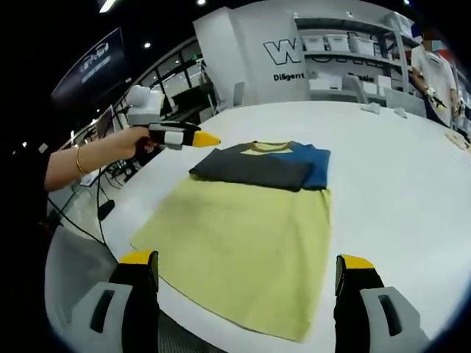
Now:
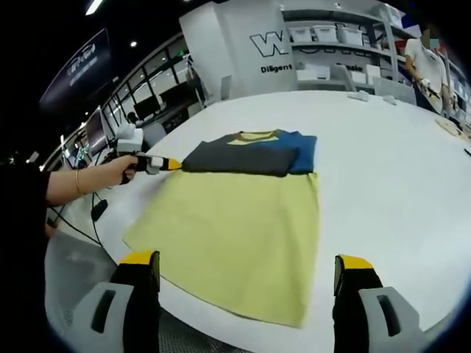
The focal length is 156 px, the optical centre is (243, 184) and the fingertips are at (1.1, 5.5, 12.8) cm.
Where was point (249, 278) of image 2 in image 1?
[257, 291]
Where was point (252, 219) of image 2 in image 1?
[263, 233]
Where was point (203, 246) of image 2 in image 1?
[212, 257]
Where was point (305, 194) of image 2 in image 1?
[317, 211]
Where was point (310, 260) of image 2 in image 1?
[319, 277]
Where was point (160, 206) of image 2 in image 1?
[169, 212]
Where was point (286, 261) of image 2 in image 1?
[295, 277]
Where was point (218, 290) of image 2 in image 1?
[225, 303]
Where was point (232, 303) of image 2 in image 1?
[238, 315]
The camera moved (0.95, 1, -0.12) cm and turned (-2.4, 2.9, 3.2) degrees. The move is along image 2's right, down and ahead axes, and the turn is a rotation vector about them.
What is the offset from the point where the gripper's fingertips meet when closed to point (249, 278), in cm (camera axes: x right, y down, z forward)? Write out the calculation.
Same point in image 1: (257, 291)
Lens distortion: too large to triangulate
Estimated depth ≈ 16.2 cm
Right of the camera ≈ 0.7 cm
Down from the camera ≈ 11.2 cm
From the fingertips = (right, down, depth) − fingertips = (0.7, 11.2, 16.2) − (1.1, 5.5, 12.8) = (-0.4, 5.7, 3.4) cm
If I closed now, would that point be between the fingertips? no
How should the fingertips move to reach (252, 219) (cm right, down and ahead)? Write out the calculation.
Same point in image 1: (263, 233)
Lens distortion: small
Without the rotation = (263, 233) rotated by (2.4, -2.9, -3.2) degrees = (257, 225)
Parallax in y = 225 − 219 = 6 px, too small to triangulate
Estimated depth ≈ 22.8 cm
Right of the camera ≈ 1.2 cm
Down from the camera ≈ 5.3 cm
From the fingertips = (right, down, depth) − fingertips = (1.2, 5.3, 22.8) − (1.1, 5.5, 12.8) = (0.1, -0.2, 10.0) cm
If I closed now, would that point be between the fingertips? no
